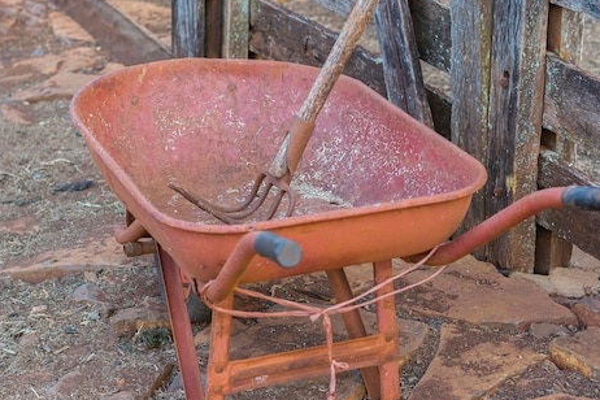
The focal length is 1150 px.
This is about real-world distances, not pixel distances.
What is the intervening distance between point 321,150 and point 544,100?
753mm

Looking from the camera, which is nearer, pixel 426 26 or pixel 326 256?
pixel 326 256

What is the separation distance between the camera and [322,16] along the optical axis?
6997 mm

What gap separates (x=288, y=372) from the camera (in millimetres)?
3035

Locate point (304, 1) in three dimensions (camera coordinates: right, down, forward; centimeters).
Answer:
(3, -125, 729)

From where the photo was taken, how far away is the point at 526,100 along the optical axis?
3.72m

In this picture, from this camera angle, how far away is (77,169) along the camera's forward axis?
17.1ft

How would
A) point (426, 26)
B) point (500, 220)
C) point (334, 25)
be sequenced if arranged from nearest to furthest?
point (500, 220) → point (426, 26) → point (334, 25)

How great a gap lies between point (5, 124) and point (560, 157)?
3.11 meters

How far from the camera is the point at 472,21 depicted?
3761mm

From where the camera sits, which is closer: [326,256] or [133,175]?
[326,256]

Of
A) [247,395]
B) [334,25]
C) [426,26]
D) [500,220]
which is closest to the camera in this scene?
[500,220]

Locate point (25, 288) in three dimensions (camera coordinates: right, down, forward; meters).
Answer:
(-0.97, 0.31, 4.06)

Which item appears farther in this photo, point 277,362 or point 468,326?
point 468,326

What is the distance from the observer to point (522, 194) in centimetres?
384

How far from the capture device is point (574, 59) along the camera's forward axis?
12.2 ft

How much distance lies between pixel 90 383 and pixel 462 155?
1301 mm

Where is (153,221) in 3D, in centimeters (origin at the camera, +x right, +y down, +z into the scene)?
(-36, 5, 285)

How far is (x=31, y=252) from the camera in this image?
4.35 metres

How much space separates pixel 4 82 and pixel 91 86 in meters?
3.11

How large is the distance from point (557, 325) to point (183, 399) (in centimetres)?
122

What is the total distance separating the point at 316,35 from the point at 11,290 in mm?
1532

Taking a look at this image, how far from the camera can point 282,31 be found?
4793 mm
